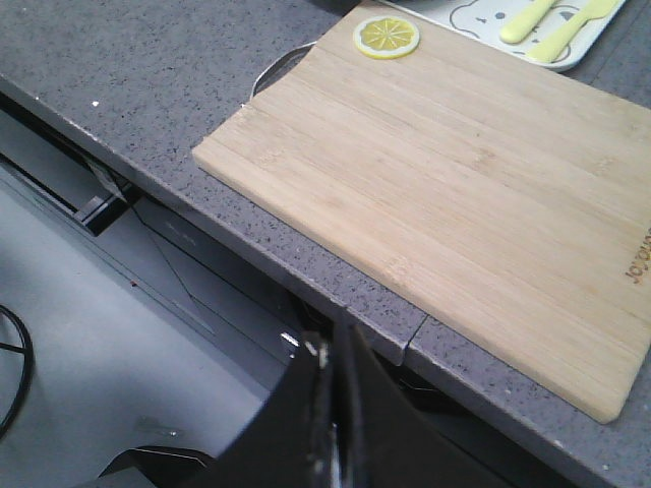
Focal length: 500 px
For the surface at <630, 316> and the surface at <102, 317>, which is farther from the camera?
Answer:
The surface at <102, 317>.
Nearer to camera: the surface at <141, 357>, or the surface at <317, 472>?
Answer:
The surface at <317, 472>.
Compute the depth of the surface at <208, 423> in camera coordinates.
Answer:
1092 mm.
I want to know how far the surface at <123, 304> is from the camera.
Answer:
1264 mm.
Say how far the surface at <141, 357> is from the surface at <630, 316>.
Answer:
1100 mm.
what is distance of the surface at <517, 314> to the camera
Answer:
305 mm.
